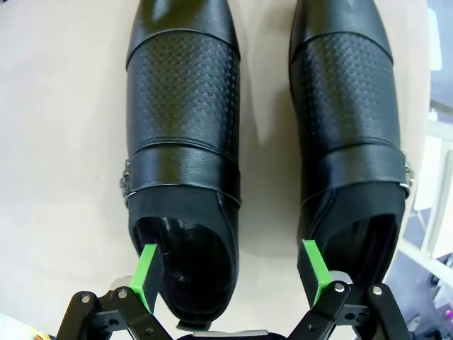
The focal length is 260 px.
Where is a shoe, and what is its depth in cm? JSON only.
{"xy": [181, 193], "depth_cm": 13.3}
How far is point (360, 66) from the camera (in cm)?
13.7
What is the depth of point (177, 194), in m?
0.133
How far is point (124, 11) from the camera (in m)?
0.169
